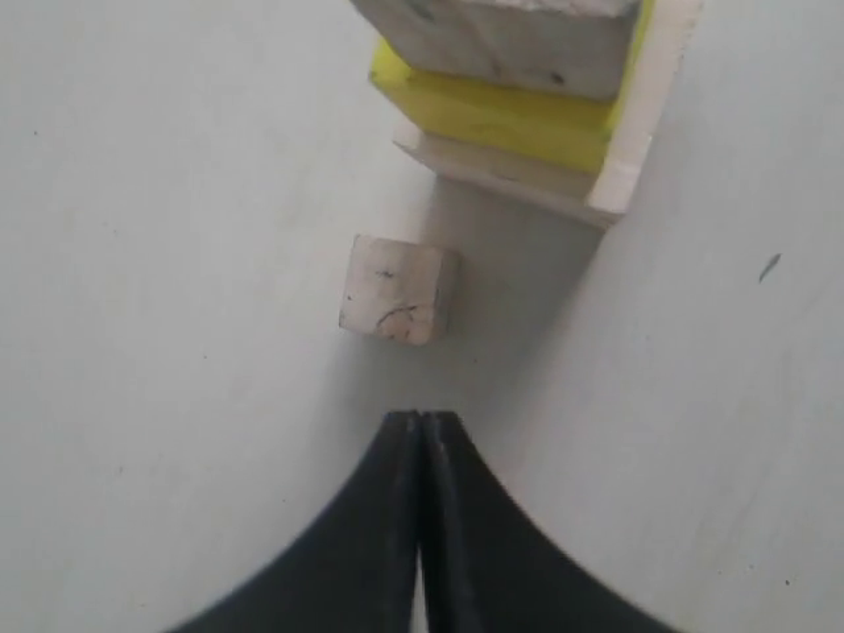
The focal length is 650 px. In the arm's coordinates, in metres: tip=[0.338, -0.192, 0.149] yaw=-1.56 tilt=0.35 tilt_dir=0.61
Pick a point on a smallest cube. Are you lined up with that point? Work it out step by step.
Smallest cube: pixel (400, 282)
Going straight down, the gripper lands at: (500, 330)
Offset right in the picture: about -0.037 m
Offset up in the picture: about 0.022 m
Picture right, in the arm's axes = (cos(yaw), sin(yaw)) = (cos(-1.56), sin(-1.56)) = (0.011, -1.000)
Picture up, in the arm's axes = (-sin(yaw), cos(yaw)) = (1.000, 0.011)
Move = offset right * picture right + offset up * picture up = -0.037 * (0.011, -1.000) + 0.022 * (1.000, 0.011) = (0.022, 0.037) m
New position = tip + move = (0.338, -0.192) + (0.022, 0.037) = (0.360, -0.155) m
Length of the move = sqrt(0.022^2 + 0.037^2) = 0.043 m
Lined up (within 0.02 m)? 0.043 >= 0.02, so no
